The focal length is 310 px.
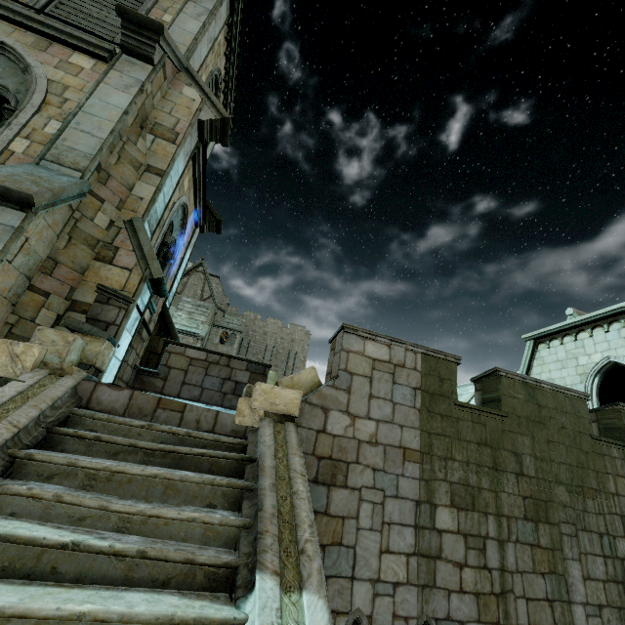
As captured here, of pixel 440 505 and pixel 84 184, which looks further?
pixel 84 184

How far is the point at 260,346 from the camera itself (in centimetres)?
4138

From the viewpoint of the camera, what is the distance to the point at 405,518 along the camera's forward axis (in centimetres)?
447

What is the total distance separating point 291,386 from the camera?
4824 mm

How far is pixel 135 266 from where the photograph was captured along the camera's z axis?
591 cm

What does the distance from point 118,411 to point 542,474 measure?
6803 millimetres

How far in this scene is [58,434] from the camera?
10.5 feet

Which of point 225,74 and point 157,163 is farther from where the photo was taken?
point 225,74

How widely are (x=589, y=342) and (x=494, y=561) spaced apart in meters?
10.7

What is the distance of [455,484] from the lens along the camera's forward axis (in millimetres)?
4883

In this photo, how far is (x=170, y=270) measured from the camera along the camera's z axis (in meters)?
9.45

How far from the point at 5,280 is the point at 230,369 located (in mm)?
4570

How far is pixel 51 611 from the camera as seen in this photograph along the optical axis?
188cm

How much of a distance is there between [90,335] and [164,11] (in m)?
9.65

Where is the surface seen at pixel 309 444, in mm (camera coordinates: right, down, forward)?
(-48, 1877, 4434)

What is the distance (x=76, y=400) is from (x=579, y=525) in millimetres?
7934

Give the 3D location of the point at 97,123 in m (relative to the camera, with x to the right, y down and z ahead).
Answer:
(-4.08, -3.58, 5.93)

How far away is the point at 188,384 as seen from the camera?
7.45m

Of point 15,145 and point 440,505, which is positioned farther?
point 15,145

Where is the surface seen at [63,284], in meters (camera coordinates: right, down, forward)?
(-4.19, -0.47, 5.27)

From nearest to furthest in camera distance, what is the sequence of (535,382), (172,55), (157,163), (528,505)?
(528,505) < (535,382) < (157,163) < (172,55)

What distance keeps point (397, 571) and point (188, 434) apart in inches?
132

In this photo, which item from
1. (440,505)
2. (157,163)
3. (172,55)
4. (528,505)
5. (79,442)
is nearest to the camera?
(79,442)
